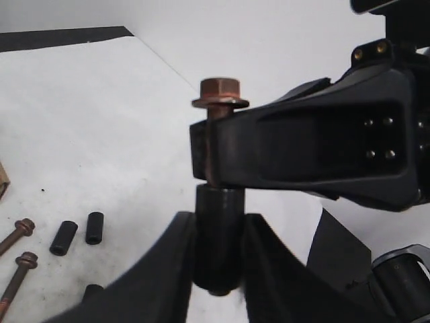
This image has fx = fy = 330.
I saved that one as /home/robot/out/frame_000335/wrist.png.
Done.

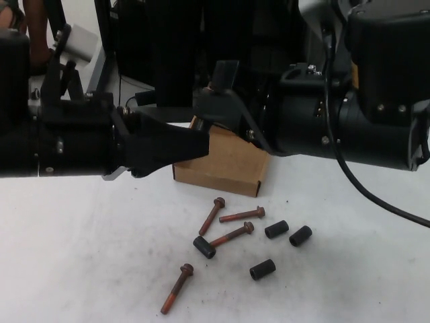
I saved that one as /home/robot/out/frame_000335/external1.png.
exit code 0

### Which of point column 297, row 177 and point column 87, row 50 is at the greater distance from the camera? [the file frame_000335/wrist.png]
point column 87, row 50

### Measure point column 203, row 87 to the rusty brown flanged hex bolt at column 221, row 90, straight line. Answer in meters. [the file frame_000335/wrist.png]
About 0.006 metres.

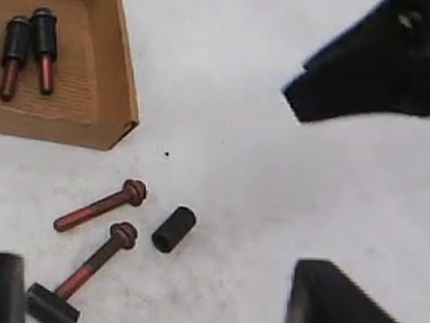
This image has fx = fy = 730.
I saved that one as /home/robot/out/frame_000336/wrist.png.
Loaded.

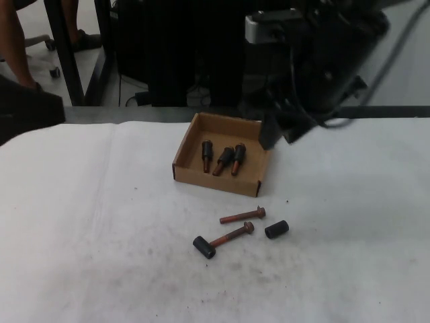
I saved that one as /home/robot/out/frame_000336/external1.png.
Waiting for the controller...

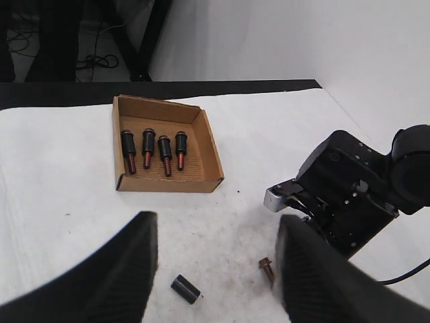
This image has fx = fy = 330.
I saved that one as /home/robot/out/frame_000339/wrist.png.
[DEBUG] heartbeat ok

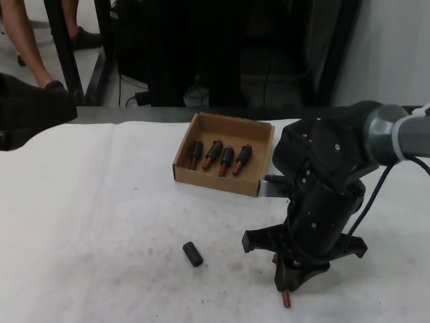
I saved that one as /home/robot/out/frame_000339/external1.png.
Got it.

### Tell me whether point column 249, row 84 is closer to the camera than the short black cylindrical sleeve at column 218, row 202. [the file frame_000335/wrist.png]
No.

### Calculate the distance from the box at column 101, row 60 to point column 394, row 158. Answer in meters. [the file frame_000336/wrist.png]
Close to 0.317 metres.

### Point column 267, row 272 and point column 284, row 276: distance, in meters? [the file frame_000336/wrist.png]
That's roughly 0.016 metres.

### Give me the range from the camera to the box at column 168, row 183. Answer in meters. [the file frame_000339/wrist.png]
Its depth is about 0.469 metres.

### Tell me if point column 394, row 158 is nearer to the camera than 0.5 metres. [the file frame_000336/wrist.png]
No.

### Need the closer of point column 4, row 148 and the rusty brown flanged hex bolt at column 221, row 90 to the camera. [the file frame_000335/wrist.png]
That's the rusty brown flanged hex bolt at column 221, row 90.

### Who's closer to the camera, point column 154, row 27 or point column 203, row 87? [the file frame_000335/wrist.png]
Point column 203, row 87 is the nearer one.

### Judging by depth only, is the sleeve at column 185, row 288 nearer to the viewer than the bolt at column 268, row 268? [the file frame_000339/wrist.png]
Yes.

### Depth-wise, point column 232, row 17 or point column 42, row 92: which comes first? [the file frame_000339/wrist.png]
Point column 42, row 92 is nearer.

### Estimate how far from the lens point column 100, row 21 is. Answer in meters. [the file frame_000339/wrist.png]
1.992 metres from the camera.

